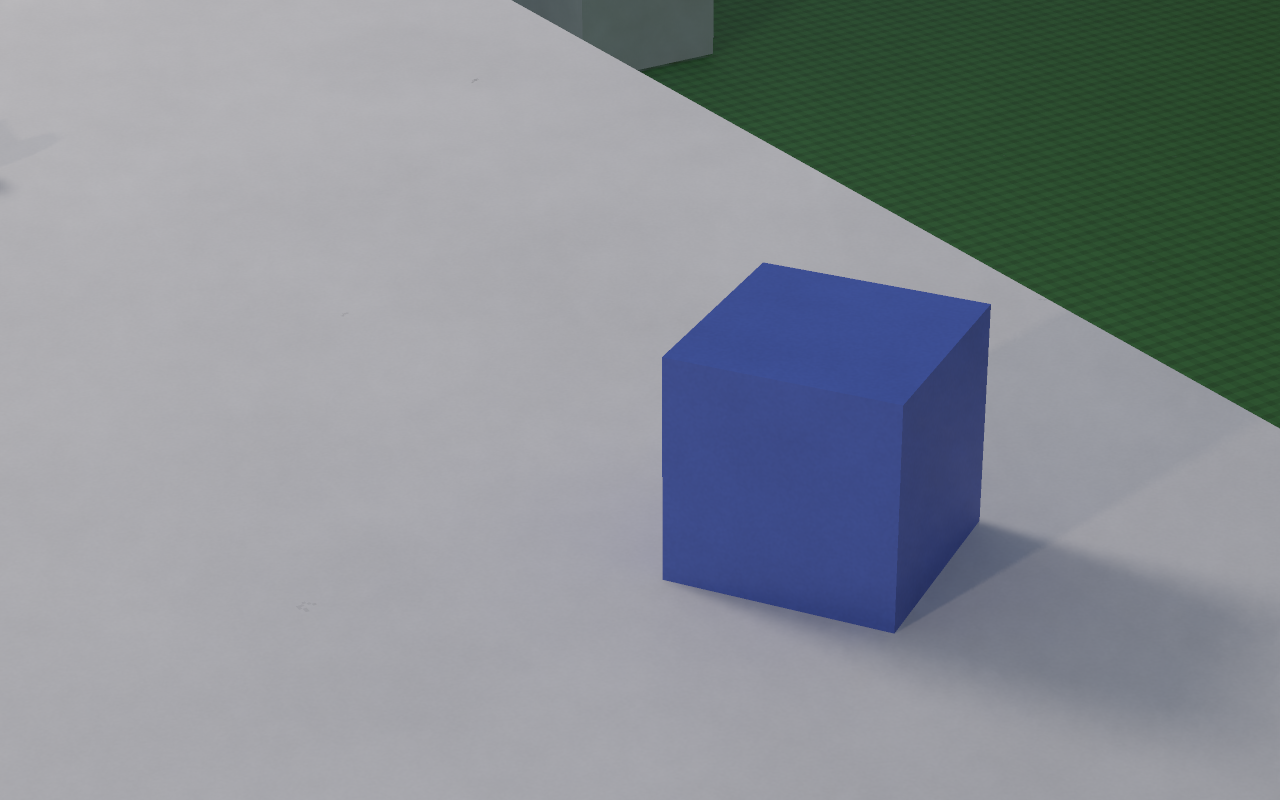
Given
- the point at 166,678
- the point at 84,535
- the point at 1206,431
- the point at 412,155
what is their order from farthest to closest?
the point at 412,155
the point at 1206,431
the point at 84,535
the point at 166,678

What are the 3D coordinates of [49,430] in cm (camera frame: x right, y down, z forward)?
(-11.9, 0.6, 58.1)

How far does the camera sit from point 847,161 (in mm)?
2701

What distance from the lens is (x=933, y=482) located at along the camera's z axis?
20.17 inches

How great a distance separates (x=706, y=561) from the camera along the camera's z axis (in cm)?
51.9

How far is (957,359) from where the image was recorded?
20.14 inches

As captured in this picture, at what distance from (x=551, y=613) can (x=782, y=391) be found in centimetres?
6.0

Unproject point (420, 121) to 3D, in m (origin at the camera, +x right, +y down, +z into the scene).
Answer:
(-0.056, -0.071, 0.734)

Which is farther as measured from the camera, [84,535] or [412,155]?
[412,155]

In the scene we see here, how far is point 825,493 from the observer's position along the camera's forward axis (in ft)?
1.647

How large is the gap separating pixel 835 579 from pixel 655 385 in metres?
0.100

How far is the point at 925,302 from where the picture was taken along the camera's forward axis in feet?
1.722

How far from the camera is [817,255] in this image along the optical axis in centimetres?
65.6

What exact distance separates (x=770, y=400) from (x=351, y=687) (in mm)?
88

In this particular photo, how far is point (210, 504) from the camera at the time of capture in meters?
0.552

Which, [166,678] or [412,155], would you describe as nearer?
[166,678]

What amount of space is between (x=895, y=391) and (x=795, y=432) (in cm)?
2.0

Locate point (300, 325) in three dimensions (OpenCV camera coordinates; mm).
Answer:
(-74, -16, 625)

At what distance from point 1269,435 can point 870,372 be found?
11.5 cm

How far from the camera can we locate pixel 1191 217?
257.6cm

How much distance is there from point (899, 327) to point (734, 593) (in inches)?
2.22

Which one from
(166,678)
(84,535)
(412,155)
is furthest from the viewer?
(412,155)
